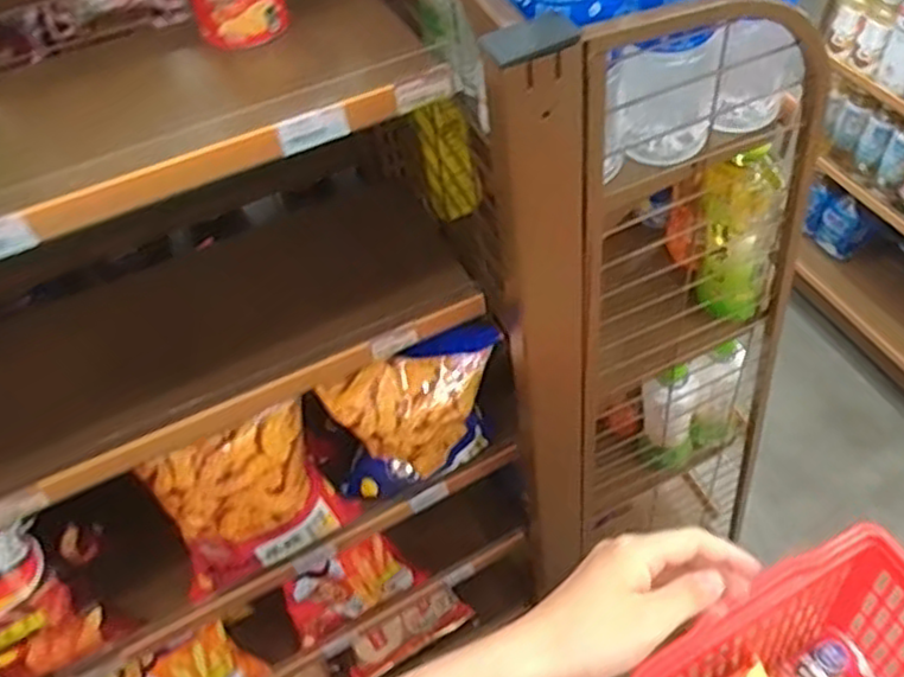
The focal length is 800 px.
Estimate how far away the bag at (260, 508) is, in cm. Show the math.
Edge pixels: (199, 590), (357, 506)
Physical span ≈ 16.0 cm
Apparent span = √((357 − 199)² + (590 − 506)²) = 179 px
Distance from the camera = focal length × physical span / apparent span = 800 × 16.0 / 179 = 71.5 cm
